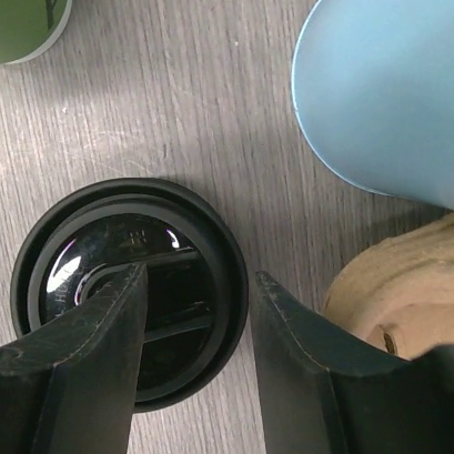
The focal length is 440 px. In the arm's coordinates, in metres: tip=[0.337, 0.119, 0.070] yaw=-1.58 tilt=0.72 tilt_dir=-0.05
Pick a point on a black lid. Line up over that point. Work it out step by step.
Black lid: pixel (114, 223)
Going straight down, the gripper lands at: (195, 275)
Error right in the picture ≈ -0.028 m
Error up in the picture ≈ 0.019 m
Picture right, in the arm's axes = (cos(yaw), sin(yaw)) = (cos(-1.58), sin(-1.58)) = (-0.009, -1.000)
Picture up, in the arm's axes = (-sin(yaw), cos(yaw)) = (1.000, -0.009)
Move = error right × picture right + error up × picture up = -0.028 × (-0.009, -1.000) + 0.019 × (1.000, -0.009) = (0.019, 0.028) m
Goal = tip + move = (0.337, 0.119) + (0.019, 0.028) = (0.356, 0.147) m
Length of the move = √(0.019² + 0.028²) = 0.034 m
Lined up to begin with (within 0.02 m)? 0.034 ≥ 0.02, so no
